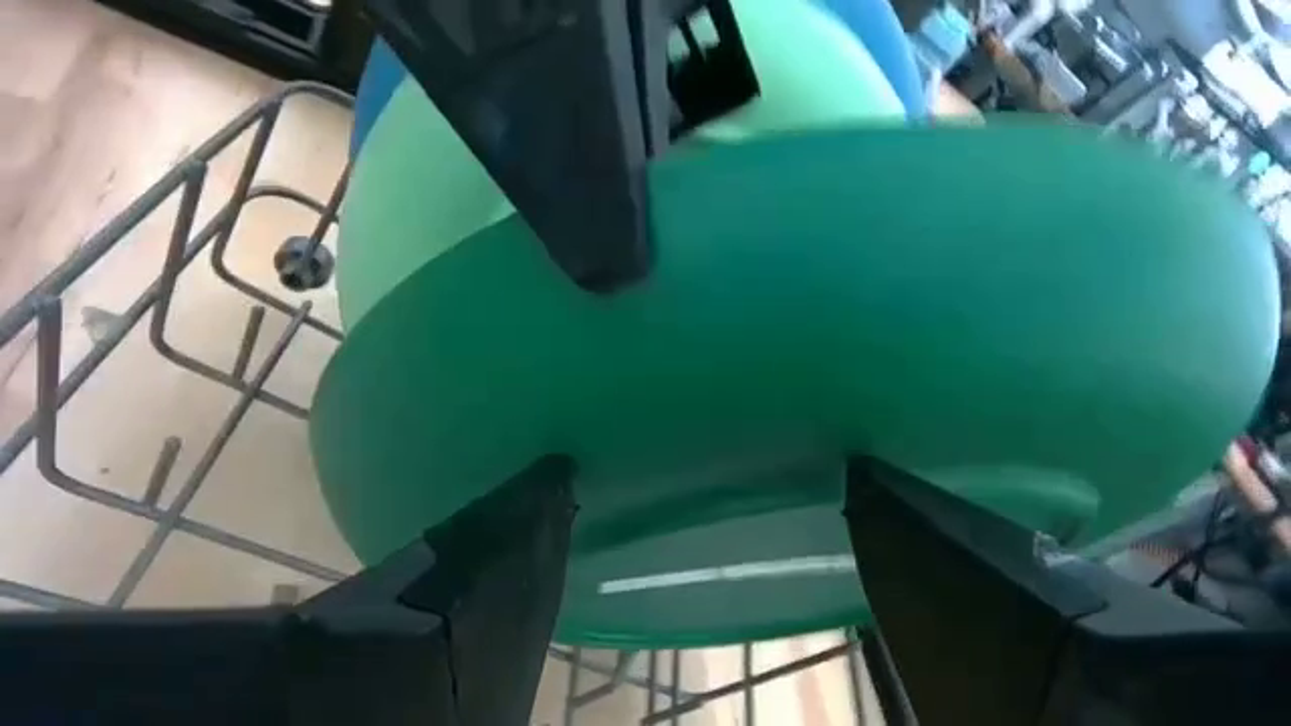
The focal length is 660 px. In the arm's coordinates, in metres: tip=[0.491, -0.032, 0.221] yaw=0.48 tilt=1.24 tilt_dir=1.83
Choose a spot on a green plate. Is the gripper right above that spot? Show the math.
Green plate: pixel (1019, 345)
Spot straight below the gripper: (645, 535)
Offset right in the picture ~ 0.032 m
Offset up in the picture ~ 0.012 m
Picture right, in the arm's axes = (cos(yaw), sin(yaw)) = (cos(0.48), sin(0.48)) = (0.887, 0.462)
Picture up, in the arm's axes = (-sin(yaw), cos(yaw)) = (-0.462, 0.887)
Move = offset right * picture right + offset up * picture up = 0.032 * (0.887, 0.462) + 0.012 * (-0.462, 0.887) = (0.023, 0.025) m
Target = tip + move = (0.491, -0.032) + (0.023, 0.025) = (0.514, -0.007) m
Distance to move = sqrt(0.023**2 + 0.025**2) = 0.034 m
Lined up (within 0.02 m)? 0.034 >= 0.02, so no
